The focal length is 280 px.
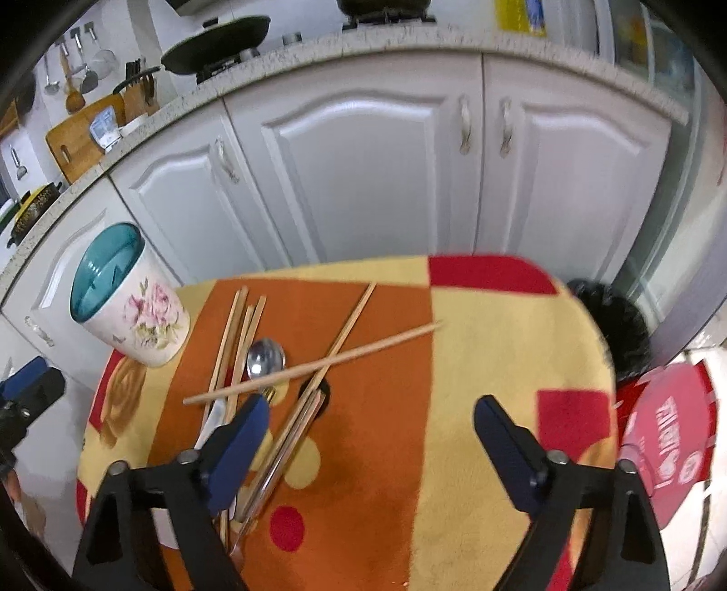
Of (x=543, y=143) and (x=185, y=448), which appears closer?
(x=185, y=448)

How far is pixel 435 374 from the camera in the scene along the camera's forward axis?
8.22 inches

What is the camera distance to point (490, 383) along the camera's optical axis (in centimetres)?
19.6

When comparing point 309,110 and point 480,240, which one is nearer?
point 309,110

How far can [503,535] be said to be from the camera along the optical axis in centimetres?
12.9

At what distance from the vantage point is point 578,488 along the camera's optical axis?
0.050 metres

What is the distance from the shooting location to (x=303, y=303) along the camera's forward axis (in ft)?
0.904

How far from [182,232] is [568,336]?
0.848m

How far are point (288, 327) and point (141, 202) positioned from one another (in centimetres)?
69.6

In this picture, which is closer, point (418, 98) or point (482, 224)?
point (418, 98)

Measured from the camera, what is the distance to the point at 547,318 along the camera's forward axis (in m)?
0.214

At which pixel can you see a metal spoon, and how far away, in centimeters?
(265, 357), 22.3 centimeters

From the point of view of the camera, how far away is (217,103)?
1.123ft

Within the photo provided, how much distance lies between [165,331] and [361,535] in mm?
269

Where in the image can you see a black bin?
[623,328]

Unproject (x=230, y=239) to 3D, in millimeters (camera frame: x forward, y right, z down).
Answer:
(641, -353, -214)

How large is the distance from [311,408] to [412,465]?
8.6 centimetres

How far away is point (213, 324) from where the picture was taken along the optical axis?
28.3cm

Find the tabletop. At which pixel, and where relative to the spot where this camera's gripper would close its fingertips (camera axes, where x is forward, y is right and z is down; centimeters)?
(491, 363), offset (7.5, 9.7, -0.4)

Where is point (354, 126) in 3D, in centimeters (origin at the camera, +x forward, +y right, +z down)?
(39.3, -2.1, -33.5)
